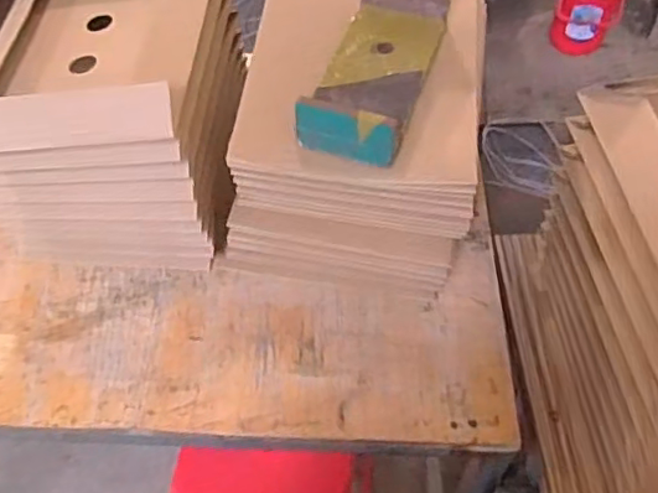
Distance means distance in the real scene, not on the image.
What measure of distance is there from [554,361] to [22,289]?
24.43 inches

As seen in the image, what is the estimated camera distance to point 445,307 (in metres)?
0.80

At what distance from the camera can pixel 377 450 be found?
722 mm

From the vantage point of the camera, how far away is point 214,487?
1047mm

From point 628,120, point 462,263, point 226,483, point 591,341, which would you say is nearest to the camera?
point 628,120

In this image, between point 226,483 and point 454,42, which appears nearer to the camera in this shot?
point 454,42

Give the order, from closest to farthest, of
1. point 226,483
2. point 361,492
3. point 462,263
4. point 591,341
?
point 591,341 → point 462,263 → point 226,483 → point 361,492

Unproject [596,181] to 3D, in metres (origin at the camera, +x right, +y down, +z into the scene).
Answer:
(0.249, -0.061, 0.673)

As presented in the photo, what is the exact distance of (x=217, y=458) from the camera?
1051 mm

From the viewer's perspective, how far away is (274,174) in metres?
0.69

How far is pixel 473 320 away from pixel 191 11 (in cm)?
45.0

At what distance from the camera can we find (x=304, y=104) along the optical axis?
2.123 ft

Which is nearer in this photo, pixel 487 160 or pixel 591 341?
pixel 591 341

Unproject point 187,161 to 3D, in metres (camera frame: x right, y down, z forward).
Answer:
(-0.136, -0.082, 0.662)

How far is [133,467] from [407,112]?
1.03 metres

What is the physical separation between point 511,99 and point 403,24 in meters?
1.27

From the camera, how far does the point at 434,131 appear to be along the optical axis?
0.70 m

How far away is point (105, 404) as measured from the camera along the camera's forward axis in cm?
73.2

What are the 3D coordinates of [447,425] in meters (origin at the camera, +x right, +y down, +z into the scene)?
(0.121, 0.183, 0.726)

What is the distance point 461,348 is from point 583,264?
0.15 metres

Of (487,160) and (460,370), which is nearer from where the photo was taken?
(460,370)

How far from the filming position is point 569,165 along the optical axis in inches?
28.44

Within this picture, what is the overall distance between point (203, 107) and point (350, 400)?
1.134 feet
